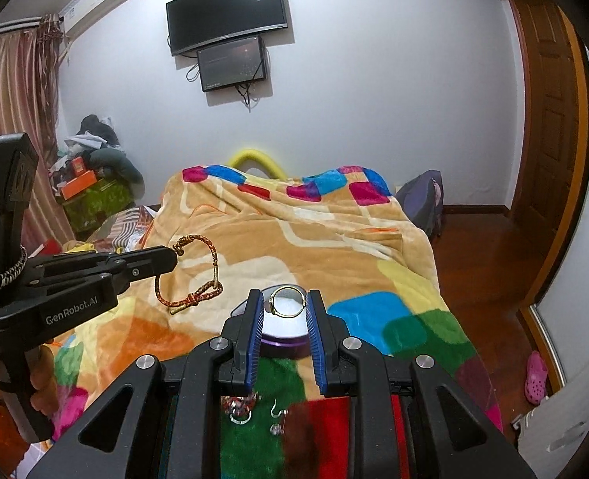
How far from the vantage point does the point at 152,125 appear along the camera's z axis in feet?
4.36

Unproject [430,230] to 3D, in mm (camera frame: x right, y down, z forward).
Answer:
(806, -53, 1265)

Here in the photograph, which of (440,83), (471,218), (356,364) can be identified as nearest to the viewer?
(356,364)

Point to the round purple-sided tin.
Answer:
[284,332]

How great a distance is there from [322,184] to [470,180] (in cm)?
139.3

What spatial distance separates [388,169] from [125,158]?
1.84m

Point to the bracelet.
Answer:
[194,277]

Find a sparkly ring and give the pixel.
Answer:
[239,410]

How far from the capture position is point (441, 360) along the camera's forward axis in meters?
0.21

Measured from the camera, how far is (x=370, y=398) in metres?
0.05

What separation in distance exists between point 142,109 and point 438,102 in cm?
198.5

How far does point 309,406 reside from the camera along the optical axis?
18.7cm

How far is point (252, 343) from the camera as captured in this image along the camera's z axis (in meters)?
0.08

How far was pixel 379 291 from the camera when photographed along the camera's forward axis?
31.7cm

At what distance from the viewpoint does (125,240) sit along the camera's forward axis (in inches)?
35.25

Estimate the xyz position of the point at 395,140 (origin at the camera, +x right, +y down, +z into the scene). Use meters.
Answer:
(0.635, -0.614, 1.322)

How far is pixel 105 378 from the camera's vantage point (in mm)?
171

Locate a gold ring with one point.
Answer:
(286, 302)

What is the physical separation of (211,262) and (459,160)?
1.72m

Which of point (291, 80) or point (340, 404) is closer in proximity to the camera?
point (340, 404)

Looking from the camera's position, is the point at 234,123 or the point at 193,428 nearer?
the point at 193,428
